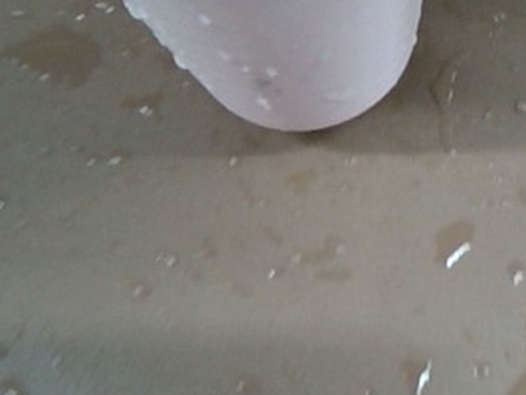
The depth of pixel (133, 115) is 22cm.
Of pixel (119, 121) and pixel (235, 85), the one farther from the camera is pixel (119, 121).
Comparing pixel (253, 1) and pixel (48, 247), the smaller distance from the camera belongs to pixel (253, 1).
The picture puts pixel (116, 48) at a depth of 23cm.
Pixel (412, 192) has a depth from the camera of 20cm.
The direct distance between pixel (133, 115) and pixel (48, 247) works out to 4cm.
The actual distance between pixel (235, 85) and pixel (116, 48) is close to 7cm.
